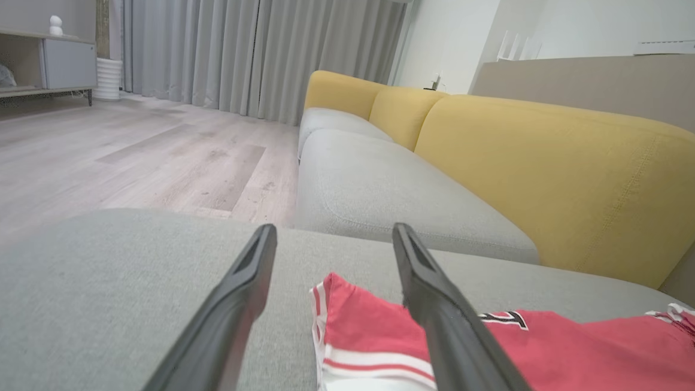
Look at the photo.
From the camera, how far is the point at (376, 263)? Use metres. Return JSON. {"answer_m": 0.4}
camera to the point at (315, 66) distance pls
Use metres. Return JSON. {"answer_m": 3.4}
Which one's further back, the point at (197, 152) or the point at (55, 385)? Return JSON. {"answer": "point at (197, 152)"}
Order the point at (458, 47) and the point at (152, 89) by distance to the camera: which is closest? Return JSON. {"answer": "point at (458, 47)"}
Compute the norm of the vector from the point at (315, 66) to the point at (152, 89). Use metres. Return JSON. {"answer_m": 1.9}
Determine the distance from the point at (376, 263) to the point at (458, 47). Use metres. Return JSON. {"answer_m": 2.1}
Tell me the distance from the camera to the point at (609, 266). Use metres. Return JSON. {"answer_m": 0.7}
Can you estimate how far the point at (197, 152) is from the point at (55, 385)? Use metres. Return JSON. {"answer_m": 1.8}
